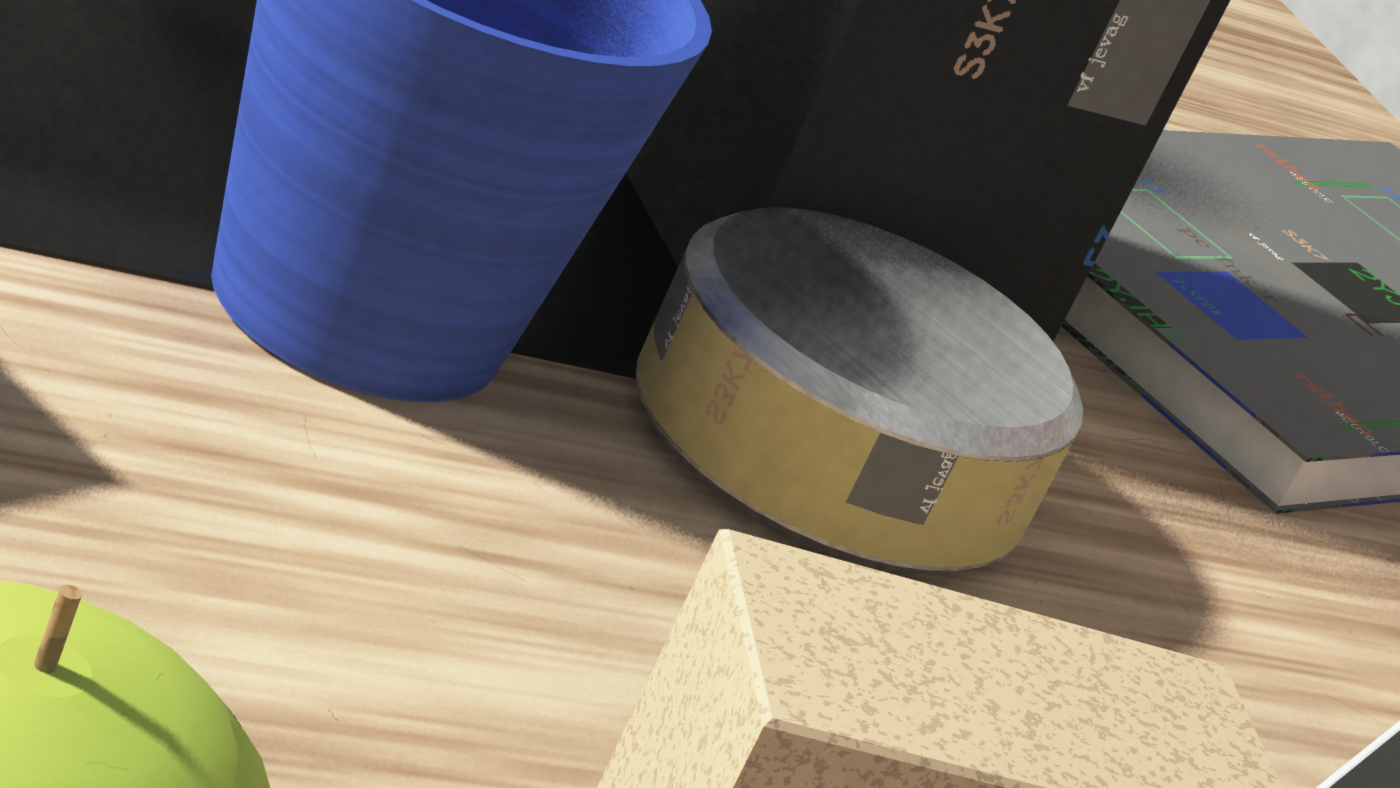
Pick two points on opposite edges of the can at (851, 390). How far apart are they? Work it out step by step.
Physical size ~ 8.2 cm
Endpoints: (665, 297), (1047, 488)
Size in the image = sqrt((1047 - 665)**2 + (488 - 297)**2) = 427 px
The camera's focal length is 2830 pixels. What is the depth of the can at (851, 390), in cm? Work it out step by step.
Distance from the camera = focal length * physical size / size in the image = 2830 * 8.2 / 427 = 54.3 cm
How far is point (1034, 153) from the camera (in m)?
0.598
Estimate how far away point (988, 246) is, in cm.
60.8
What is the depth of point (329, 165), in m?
0.495
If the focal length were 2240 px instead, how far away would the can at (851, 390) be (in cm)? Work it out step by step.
Distance from the camera = focal length * physical size / size in the image = 2240 * 8.2 / 427 = 43.0 cm
